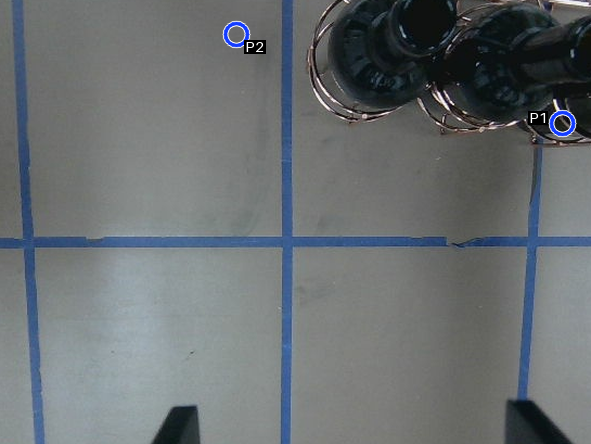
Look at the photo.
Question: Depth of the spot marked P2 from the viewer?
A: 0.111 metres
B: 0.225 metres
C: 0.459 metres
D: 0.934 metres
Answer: C

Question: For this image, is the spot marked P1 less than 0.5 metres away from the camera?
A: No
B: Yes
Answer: B

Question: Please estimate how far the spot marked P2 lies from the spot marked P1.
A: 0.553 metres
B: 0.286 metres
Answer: B

